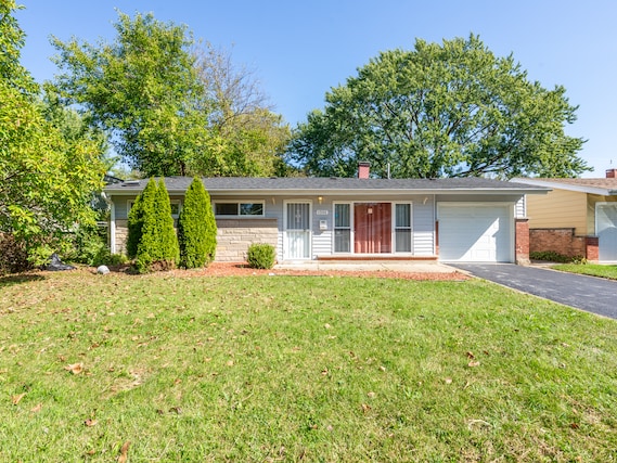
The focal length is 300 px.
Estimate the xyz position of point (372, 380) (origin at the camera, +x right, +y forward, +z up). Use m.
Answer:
(0.56, 2.65, -1.31)

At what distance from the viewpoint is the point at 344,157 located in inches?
940

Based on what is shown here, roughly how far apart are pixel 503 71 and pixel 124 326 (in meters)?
27.2

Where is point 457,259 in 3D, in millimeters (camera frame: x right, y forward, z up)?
(5506, 11103, -1042)

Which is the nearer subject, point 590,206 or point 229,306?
point 229,306

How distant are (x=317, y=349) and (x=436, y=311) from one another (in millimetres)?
2252

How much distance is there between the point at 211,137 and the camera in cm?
1820

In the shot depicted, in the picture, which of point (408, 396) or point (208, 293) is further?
point (208, 293)

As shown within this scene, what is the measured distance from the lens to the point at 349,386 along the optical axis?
255cm

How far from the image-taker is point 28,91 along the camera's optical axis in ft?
25.6

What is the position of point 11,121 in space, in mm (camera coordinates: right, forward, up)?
(-5349, 5498, 1974)

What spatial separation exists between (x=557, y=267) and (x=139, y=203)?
1306 centimetres

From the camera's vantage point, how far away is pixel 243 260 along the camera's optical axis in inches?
419

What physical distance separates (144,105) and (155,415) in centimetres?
1948

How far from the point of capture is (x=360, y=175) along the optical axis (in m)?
14.3

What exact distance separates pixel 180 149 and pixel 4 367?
1592cm

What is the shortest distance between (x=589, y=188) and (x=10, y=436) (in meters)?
15.1

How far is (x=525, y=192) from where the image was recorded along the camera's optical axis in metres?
10.1

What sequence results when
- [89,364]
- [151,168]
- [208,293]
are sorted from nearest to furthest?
[89,364] < [208,293] < [151,168]

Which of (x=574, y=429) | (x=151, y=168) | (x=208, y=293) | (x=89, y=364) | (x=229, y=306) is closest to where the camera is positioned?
(x=574, y=429)

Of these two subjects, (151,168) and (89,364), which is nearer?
(89,364)

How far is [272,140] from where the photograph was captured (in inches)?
847

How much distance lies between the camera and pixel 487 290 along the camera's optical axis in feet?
20.0
